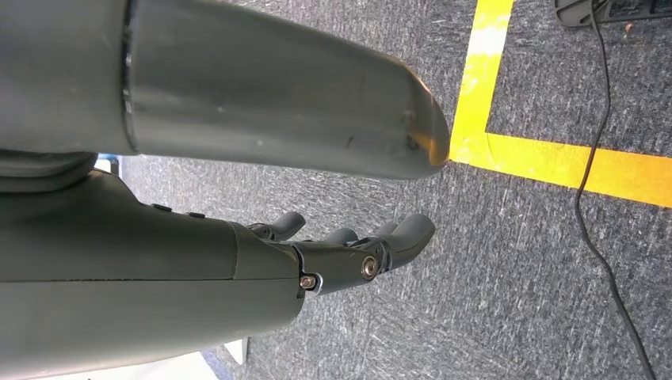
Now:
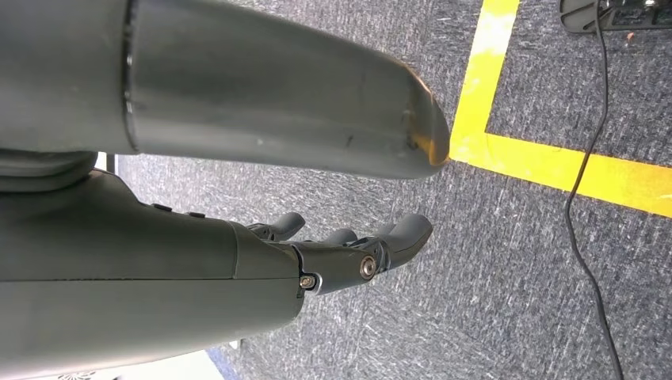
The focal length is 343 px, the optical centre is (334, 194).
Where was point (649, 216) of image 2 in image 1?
[660, 210]
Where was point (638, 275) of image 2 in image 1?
[652, 272]
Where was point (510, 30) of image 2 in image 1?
[506, 28]
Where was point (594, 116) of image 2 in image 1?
[597, 110]
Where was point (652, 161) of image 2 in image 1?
[660, 152]
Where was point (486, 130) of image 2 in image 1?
[487, 129]
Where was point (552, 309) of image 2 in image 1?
[564, 312]
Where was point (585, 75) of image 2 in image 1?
[584, 69]
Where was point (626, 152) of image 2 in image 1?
[632, 145]
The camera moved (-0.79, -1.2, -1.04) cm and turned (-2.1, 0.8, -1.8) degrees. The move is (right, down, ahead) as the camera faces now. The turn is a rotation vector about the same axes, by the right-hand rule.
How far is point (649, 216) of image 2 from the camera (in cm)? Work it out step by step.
In image 1: (660, 210)
Lens distortion: small
Without the rotation = (660, 210) rotated by (2.1, -0.8, 1.8) degrees = (650, 207)
Parallax in y = 207 - 216 = -9 px, too small to triangulate
Depth by eye ~ 45.7 cm
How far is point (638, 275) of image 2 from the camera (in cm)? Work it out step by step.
In image 1: (652, 272)
Lens distortion: small
Without the rotation = (652, 272) rotated by (2.1, -0.8, 1.8) degrees = (638, 268)
Parallax in y = 268 - 275 = -7 px, too small to triangulate
Depth by eye ~ 46.9 cm
